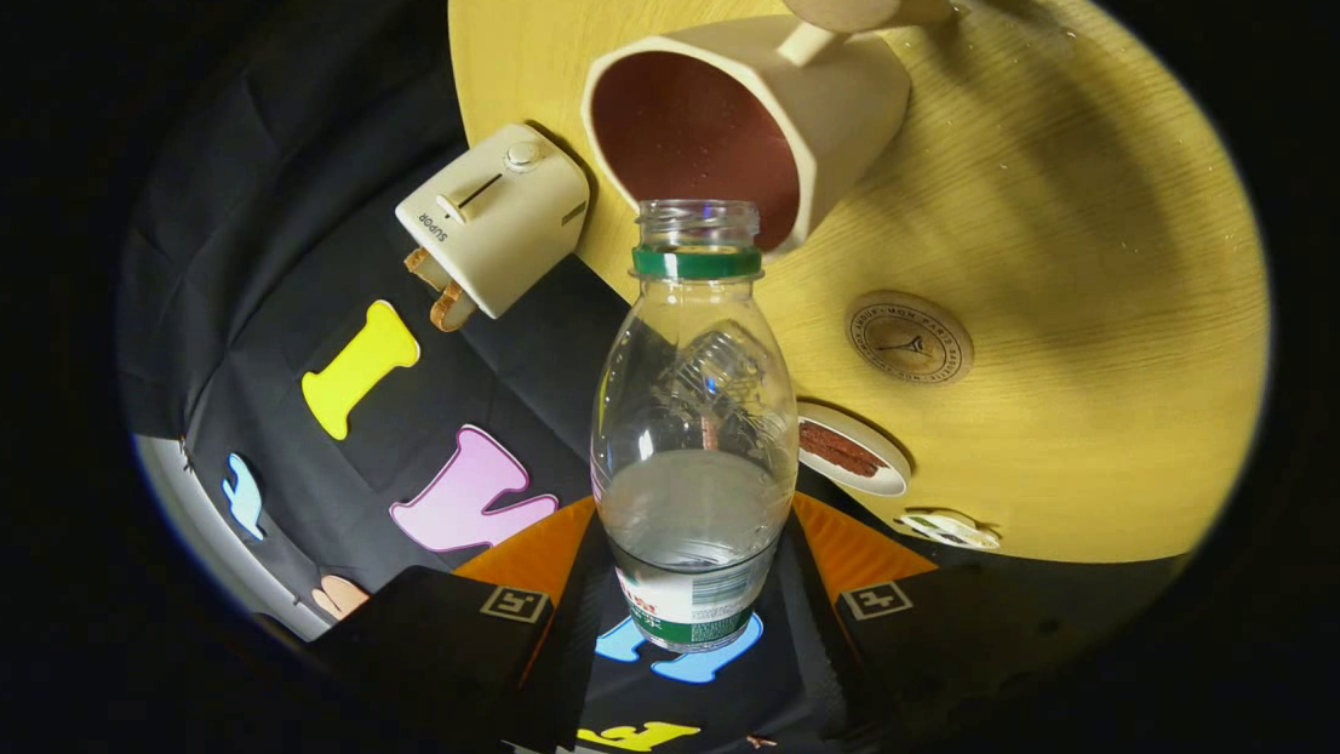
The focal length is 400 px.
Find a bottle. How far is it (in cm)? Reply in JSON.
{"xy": [697, 403], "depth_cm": 8.7}
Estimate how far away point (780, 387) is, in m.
0.097
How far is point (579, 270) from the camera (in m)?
0.621
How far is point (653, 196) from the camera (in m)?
0.117
